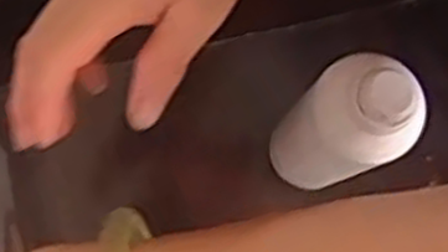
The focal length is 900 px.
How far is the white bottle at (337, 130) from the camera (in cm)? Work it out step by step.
Opposite edges: (268, 152), (423, 91)
Real size ≈ 9.5 cm
Size in the image = √((423 - 268)² + (152 - 91)²) = 167 px
Depth = focal length · real size / size in the image = 900 · 9.5 / 167 = 51.2 cm
